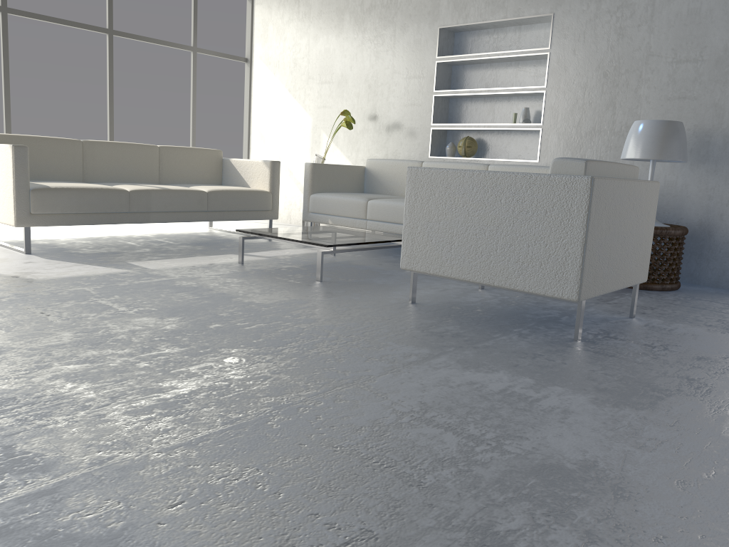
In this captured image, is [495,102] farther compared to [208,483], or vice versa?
[495,102]

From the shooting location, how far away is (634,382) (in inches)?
73.2

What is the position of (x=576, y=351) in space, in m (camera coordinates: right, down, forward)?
(0.72, 0.27, 2.16)

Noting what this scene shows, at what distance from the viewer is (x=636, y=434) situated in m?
1.47

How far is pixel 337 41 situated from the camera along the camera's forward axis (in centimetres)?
552

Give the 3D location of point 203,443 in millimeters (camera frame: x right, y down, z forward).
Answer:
(-330, 349, 1299)

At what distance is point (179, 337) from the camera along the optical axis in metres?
2.05

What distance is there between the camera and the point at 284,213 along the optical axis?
6165mm

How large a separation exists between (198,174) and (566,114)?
2.74 m

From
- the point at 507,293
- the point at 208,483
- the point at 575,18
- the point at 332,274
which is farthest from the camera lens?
the point at 575,18

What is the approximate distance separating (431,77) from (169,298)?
3118mm

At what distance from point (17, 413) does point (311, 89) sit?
15.8 ft

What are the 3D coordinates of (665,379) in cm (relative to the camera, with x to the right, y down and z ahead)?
(91, 32, 191)

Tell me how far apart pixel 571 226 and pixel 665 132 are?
1628 mm

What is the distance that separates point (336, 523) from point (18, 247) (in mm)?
3261

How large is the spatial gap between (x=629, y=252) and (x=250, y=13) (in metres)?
6.11

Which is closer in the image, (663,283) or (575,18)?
(663,283)

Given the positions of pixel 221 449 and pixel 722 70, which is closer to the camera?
pixel 221 449

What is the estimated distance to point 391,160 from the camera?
4948 mm

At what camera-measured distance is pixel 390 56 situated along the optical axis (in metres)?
5.16

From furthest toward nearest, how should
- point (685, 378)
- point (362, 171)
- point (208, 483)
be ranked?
1. point (362, 171)
2. point (685, 378)
3. point (208, 483)

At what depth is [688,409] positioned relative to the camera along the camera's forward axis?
1659 mm

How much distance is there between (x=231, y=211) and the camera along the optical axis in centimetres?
448
